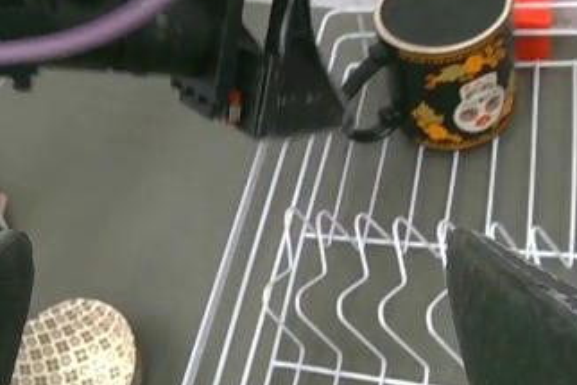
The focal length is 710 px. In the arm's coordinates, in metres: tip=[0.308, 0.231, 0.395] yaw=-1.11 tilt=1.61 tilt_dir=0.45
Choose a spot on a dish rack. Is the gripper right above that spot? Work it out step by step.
Dish rack: pixel (325, 362)
Where the gripper would land: below the picture
Error right in the picture ≈ -0.044 m
Error up in the picture ≈ 0.146 m
Picture right, in the arm's axes = (cos(yaw), sin(yaw)) = (cos(-1.11), sin(-1.11)) = (0.445, -0.896)
Picture up, in the arm's axes = (-sin(yaw), cos(yaw)) = (0.896, 0.445)
Move = error right · picture right + error up · picture up = -0.044 · (0.445, -0.896) + 0.146 · (0.896, 0.445) = (0.111, 0.104) m
Target = tip + move = (0.308, 0.231) + (0.111, 0.104) = (0.419, 0.335) m
Length of the move = √(0.111² + 0.104²) = 0.152 m
Lined up (within 0.02 m)? 0.152 ≥ 0.02, so no
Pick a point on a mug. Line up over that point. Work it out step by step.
Mug: pixel (445, 49)
Where the gripper would land: below the picture
Error right in the picture ≈ 0.082 m
Error up in the picture ≈ 0.301 m
Picture right, in the arm's axes = (cos(yaw), sin(yaw)) = (cos(-1.11), sin(-1.11)) = (0.445, -0.896)
Picture up, in the arm's axes = (-sin(yaw), cos(yaw)) = (0.896, 0.445)
Move = error right · picture right + error up · picture up = 0.082 · (0.445, -0.896) + 0.301 · (0.896, 0.445) = (0.306, 0.060) m
Target = tip + move = (0.308, 0.231) + (0.306, 0.060) = (0.614, 0.291) m
Length of the move = √(0.306² + 0.060²) = 0.312 m
Lined up to begin with (within 0.02 m)? 0.312 ≥ 0.02, so no
